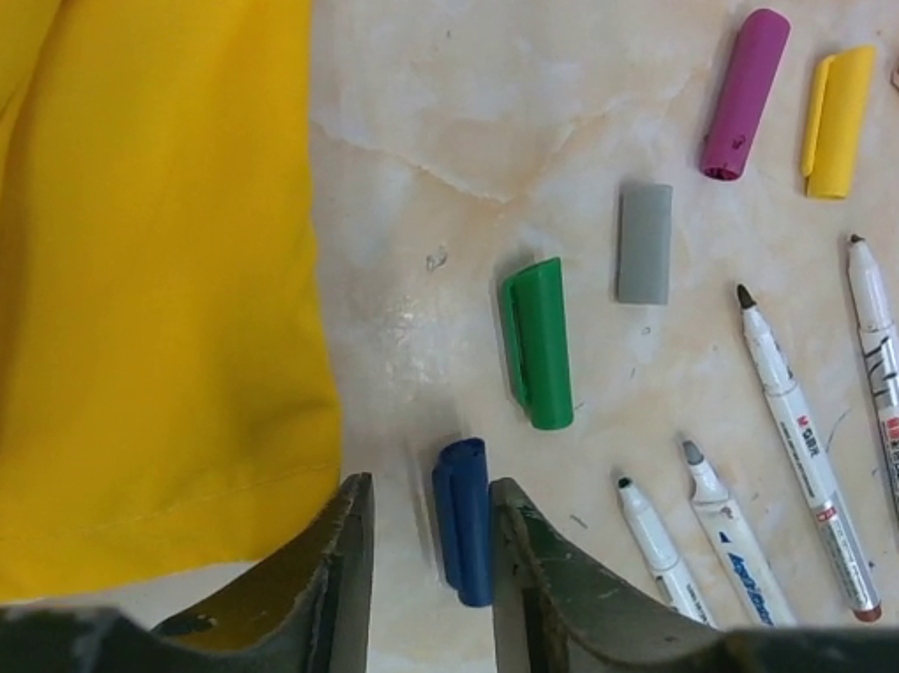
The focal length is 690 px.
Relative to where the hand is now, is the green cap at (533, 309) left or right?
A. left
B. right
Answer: B.
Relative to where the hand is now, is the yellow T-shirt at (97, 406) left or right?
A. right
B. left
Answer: B.
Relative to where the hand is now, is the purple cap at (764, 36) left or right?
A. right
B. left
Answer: A.
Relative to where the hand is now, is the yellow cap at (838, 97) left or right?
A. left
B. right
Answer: B.
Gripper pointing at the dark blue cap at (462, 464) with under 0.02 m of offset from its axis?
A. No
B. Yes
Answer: B.
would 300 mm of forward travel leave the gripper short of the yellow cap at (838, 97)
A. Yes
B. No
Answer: B.
